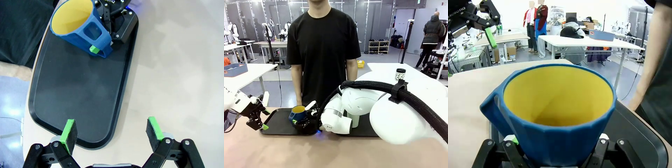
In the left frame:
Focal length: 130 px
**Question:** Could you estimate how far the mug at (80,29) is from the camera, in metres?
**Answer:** 0.15 m.

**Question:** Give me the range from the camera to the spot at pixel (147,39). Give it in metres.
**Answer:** 0.26 m.

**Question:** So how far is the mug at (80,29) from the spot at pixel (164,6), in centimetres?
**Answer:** 23 cm.

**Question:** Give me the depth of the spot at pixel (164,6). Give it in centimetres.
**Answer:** 25 cm.

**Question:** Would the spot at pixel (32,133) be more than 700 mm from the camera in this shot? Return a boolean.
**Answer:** False

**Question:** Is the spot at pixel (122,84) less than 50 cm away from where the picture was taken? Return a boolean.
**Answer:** True

